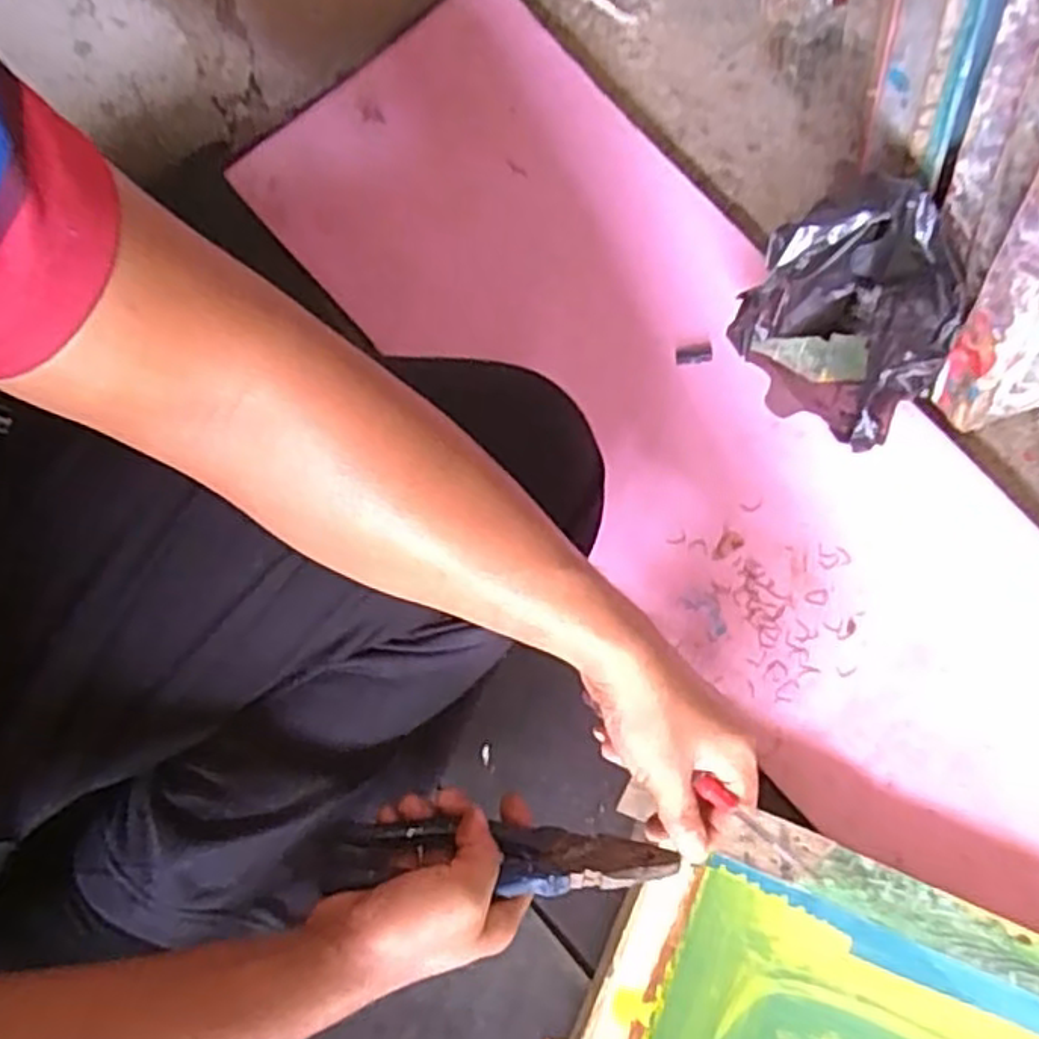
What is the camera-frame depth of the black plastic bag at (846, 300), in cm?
59.1
